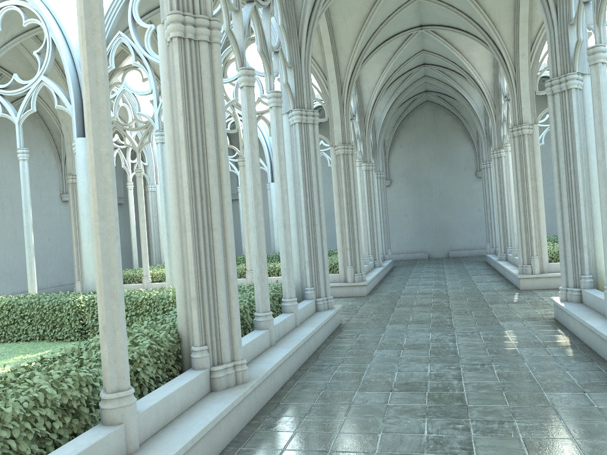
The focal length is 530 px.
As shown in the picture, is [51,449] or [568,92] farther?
[568,92]

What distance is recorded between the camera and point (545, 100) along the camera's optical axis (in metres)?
24.7

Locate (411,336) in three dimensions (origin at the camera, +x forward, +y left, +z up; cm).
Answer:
(855, -175, -178)

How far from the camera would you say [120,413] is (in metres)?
3.71

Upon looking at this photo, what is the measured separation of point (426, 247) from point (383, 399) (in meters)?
21.3

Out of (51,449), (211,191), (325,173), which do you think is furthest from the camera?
(325,173)

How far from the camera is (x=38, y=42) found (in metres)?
14.5

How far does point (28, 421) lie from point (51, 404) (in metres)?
0.19

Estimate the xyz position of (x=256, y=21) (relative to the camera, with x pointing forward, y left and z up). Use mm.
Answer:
(7829, 702, 3068)

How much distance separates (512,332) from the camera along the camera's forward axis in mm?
8359

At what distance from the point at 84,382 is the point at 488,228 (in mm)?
19390

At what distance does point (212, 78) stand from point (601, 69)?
207 inches

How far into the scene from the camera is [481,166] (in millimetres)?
21107

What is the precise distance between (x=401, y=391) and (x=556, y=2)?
6.91 metres

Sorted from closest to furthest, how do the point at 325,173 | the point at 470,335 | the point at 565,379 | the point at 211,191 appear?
the point at 211,191, the point at 565,379, the point at 470,335, the point at 325,173

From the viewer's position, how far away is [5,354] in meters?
9.10

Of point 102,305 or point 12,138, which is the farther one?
point 12,138

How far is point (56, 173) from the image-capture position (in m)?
21.6

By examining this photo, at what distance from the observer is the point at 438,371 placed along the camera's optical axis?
6.49 m

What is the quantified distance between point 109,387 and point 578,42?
8162 millimetres

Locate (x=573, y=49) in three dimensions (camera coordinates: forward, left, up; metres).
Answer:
(8.46, -4.35, 2.87)

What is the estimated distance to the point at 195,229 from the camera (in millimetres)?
5127

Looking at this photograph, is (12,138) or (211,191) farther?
(12,138)
